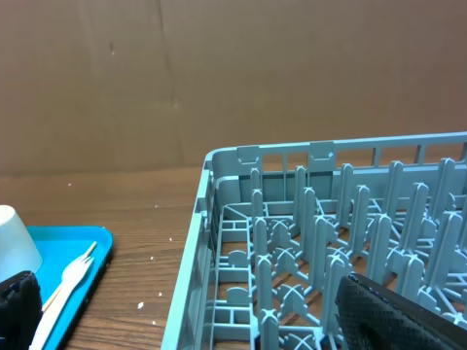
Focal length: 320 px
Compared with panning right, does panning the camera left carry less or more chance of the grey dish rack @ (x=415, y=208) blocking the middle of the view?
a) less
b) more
a) less

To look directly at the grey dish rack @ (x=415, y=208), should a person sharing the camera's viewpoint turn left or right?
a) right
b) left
a) right

